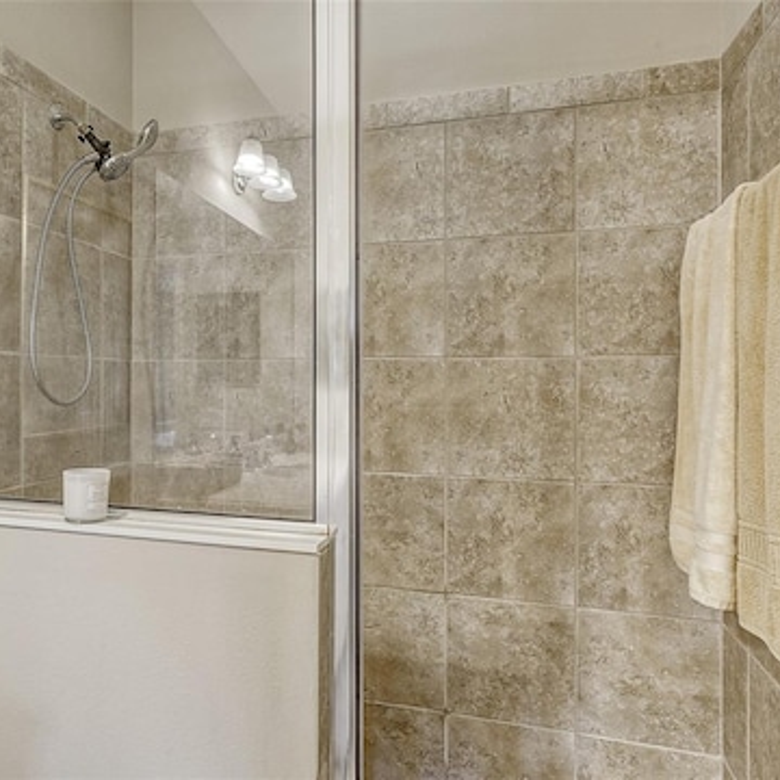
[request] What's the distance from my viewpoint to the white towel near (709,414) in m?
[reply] About 1.12 metres
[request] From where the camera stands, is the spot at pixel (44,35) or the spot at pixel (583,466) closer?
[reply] The spot at pixel (44,35)
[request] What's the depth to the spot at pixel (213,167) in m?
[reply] About 1.11 metres
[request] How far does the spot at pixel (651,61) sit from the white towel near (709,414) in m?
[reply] About 0.69 metres
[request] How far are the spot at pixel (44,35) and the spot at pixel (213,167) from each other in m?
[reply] About 0.40 metres
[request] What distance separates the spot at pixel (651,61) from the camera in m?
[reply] About 1.38 metres
